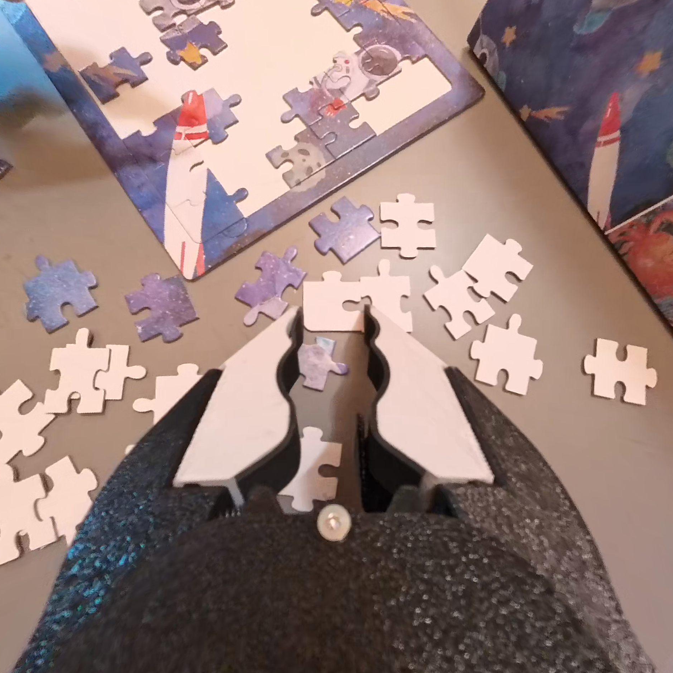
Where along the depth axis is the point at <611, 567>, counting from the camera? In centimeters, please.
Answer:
13.7 cm or so.
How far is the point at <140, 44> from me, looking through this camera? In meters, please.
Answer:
Around 0.180 m.
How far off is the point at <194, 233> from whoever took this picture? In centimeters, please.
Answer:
That's 15.9 cm.
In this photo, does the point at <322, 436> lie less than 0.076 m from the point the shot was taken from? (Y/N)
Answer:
N
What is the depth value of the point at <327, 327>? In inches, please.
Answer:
The camera is 6.0 in from the point at <327, 327>.
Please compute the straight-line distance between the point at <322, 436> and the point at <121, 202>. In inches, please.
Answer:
Looks like 6.7 in.
